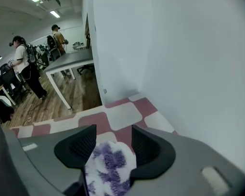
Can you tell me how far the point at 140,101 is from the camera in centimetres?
24.1

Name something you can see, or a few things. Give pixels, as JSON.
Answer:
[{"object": "towel", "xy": [109, 171]}]

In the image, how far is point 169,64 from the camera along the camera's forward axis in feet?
0.586

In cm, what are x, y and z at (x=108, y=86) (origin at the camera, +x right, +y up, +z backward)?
(-5.7, 4.8, -29.2)

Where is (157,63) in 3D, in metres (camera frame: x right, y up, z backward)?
(0.119, 0.109, -0.215)

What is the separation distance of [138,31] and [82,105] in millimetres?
1276

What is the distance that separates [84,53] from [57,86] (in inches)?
28.45

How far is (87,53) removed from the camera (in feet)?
3.141

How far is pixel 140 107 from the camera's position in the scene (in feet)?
0.727

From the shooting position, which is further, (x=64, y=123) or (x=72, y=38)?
(x=72, y=38)

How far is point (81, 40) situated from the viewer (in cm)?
329.9

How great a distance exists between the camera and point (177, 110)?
0.191 meters

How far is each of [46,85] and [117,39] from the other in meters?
2.739

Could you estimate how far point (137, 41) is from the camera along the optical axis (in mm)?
211

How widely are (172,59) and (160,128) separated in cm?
18.4

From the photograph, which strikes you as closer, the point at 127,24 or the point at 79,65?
the point at 127,24

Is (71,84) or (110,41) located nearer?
(110,41)

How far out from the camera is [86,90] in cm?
144.0
